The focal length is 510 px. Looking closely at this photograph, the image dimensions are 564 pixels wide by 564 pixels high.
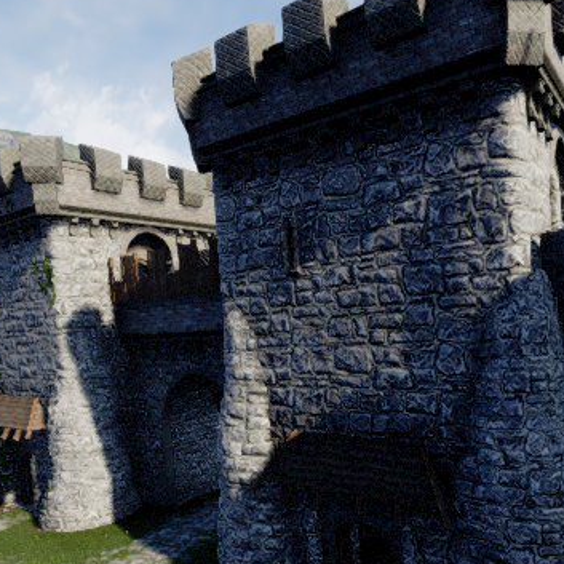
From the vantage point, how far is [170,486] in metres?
24.0

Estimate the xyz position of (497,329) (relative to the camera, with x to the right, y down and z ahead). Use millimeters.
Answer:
(5038, 1127, 11423)

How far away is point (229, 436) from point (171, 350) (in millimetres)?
8408

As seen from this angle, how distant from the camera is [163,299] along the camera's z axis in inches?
931

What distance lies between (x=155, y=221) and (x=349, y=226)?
1607 cm

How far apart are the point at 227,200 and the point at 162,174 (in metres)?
11.8

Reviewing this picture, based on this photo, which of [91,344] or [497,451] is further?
[91,344]

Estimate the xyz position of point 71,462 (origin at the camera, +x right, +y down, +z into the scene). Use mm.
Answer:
(-9323, 8130, 23151)

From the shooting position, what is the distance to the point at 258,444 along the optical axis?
628 inches

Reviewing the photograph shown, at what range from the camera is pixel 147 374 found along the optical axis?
25.2 meters

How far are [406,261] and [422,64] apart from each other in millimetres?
4640

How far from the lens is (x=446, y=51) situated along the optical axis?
12053mm

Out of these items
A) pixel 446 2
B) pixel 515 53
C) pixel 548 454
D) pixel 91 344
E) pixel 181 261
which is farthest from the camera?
pixel 91 344

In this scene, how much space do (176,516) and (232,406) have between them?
9983 millimetres

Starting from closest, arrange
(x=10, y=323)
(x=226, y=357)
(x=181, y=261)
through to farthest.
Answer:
(x=226, y=357) < (x=181, y=261) < (x=10, y=323)

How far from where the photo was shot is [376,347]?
1363 centimetres

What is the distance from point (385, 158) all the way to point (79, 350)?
1713cm

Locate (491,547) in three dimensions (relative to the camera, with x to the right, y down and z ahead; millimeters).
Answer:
(4840, 6145, 10861)

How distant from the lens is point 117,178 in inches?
1013

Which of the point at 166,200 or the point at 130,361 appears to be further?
the point at 166,200

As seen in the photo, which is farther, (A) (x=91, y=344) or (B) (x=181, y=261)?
(A) (x=91, y=344)

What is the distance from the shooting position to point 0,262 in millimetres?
27077

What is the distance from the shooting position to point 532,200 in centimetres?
1207
